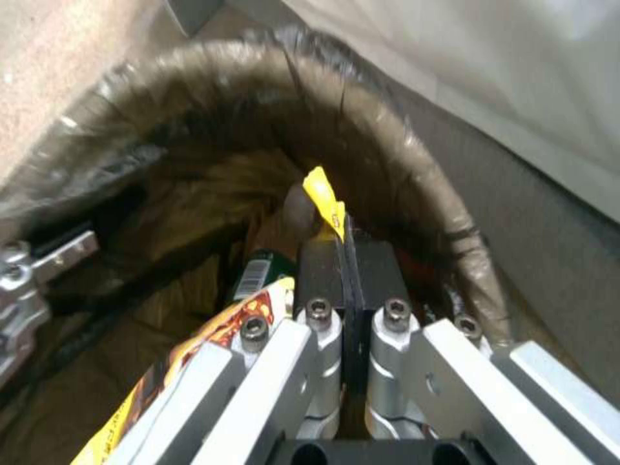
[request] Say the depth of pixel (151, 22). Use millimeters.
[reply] 804 millimeters.
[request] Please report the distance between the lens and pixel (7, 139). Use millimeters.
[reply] 802 millimeters.
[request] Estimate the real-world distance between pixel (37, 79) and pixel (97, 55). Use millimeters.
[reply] 190 millimeters.
